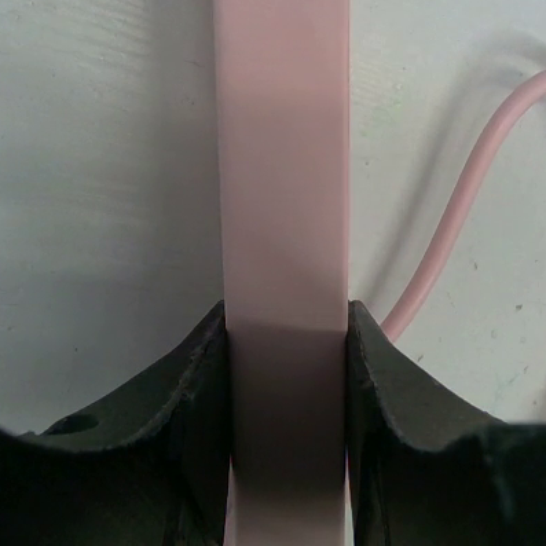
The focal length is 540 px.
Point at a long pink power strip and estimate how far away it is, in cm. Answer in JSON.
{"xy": [284, 92], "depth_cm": 10.5}
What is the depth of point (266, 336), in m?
0.115
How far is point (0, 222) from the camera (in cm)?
12.7
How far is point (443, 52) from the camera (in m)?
0.173
